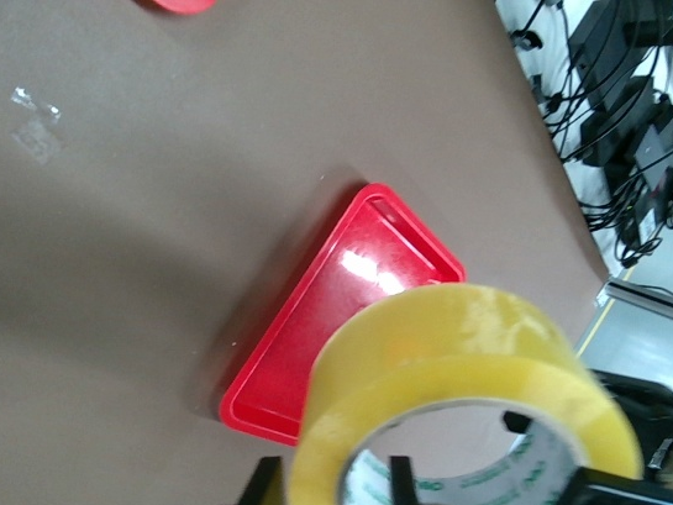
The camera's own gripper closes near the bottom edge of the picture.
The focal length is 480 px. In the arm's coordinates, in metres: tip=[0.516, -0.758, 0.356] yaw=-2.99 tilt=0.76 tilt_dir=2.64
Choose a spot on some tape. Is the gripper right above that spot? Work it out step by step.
Tape: at (462, 359)
Spot straight below the gripper: (319, 463)
Error right in the image ≈ 0.043 m
Error up in the image ≈ 0.040 m
Image right, in the arm's axes = (cos(yaw), sin(yaw)) = (cos(-2.99), sin(-2.99)) = (-0.989, -0.151)
Image up, in the arm's axes = (-sin(yaw), cos(yaw)) = (0.151, -0.989)
Move = error right * image right + error up * image up = 0.043 * (-0.989, -0.151) + 0.040 * (0.151, -0.989) = (-0.036, -0.046) m
Goal = tip + move = (0.516, -0.758) + (-0.036, -0.046) = (0.480, -0.804) m
Distance to move = sqrt((-0.036)^2 + (-0.046)^2) = 0.058 m
Lined up (within 0.02 m)? 0.058 >= 0.02, so no
